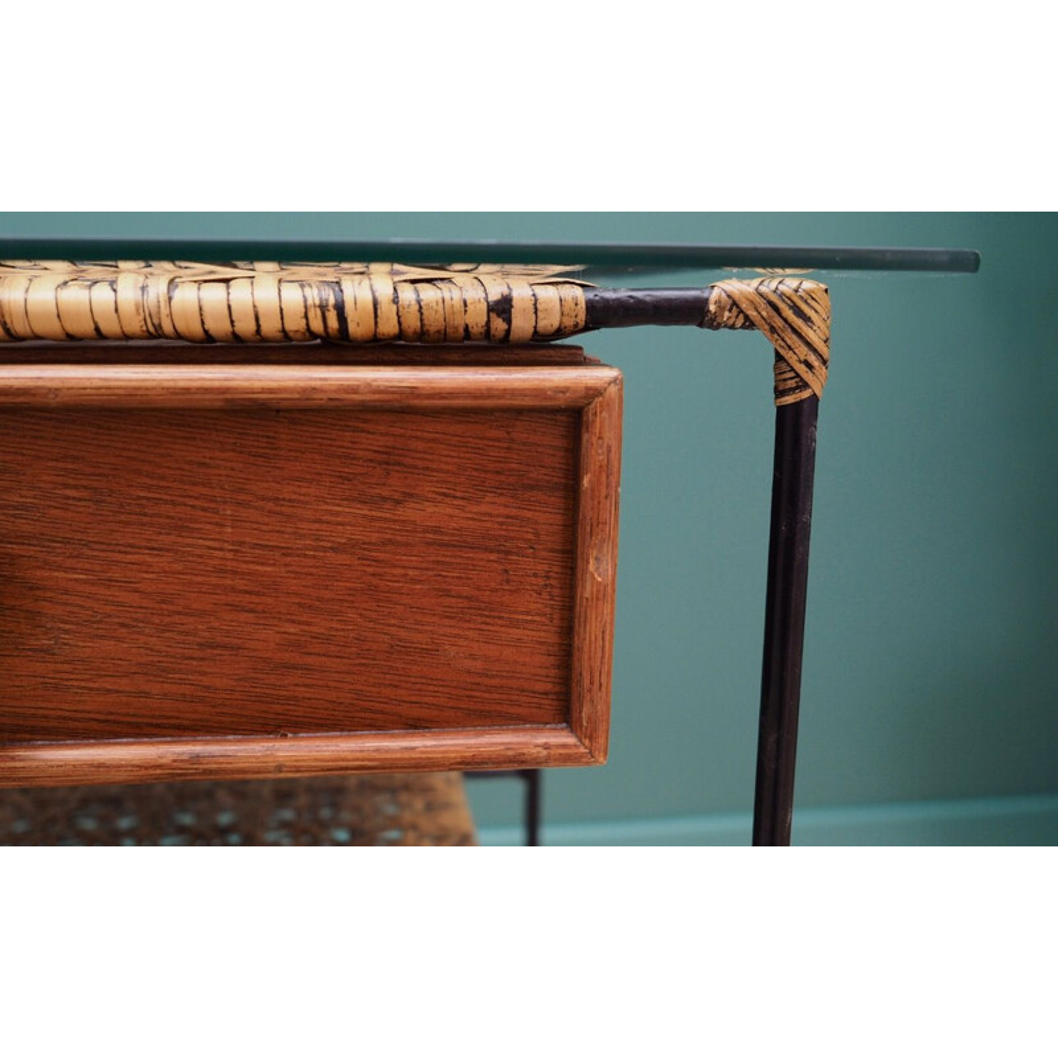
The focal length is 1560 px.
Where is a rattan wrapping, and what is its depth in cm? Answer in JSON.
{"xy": [780, 327], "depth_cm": 53.9}
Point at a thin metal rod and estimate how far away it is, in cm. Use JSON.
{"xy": [784, 623], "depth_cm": 56.9}
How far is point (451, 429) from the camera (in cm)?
51.9
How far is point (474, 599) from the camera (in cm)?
53.4
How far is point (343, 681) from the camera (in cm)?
53.8
